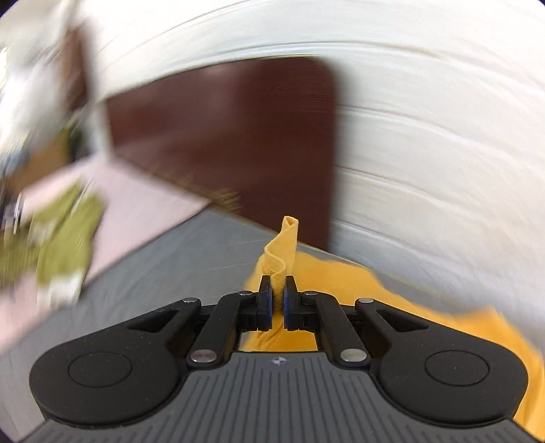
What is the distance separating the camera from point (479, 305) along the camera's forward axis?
23.6 cm

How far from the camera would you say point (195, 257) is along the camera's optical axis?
332 millimetres

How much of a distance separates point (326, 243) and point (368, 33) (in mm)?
252

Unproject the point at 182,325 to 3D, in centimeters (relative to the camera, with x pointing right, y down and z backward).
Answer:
(-2.7, 3.2, -6.8)

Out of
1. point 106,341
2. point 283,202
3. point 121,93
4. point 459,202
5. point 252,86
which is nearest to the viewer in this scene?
point 106,341

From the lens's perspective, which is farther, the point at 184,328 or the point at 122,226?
the point at 122,226

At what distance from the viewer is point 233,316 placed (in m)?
0.074

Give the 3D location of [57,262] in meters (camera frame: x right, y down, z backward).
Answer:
(-0.355, 0.075, -0.299)

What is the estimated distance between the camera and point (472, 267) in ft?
0.749

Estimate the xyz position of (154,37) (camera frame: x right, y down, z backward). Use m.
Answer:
(-0.224, -0.335, -0.350)

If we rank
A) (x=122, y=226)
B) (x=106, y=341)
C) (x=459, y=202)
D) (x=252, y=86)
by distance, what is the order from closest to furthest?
(x=106, y=341)
(x=459, y=202)
(x=252, y=86)
(x=122, y=226)

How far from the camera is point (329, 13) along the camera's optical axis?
200mm

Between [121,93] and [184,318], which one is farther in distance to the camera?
[121,93]

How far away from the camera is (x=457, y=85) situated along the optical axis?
166 millimetres

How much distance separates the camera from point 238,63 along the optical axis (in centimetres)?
27.3

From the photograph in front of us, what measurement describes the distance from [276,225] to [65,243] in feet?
1.231

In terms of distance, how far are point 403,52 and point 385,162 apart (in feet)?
0.393

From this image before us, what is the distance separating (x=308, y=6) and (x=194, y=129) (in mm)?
250

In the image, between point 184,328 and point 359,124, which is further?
point 359,124

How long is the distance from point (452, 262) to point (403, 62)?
227 mm

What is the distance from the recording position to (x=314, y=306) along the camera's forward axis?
0.290 ft

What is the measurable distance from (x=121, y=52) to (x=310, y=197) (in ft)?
1.820

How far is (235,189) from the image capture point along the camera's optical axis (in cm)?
37.9
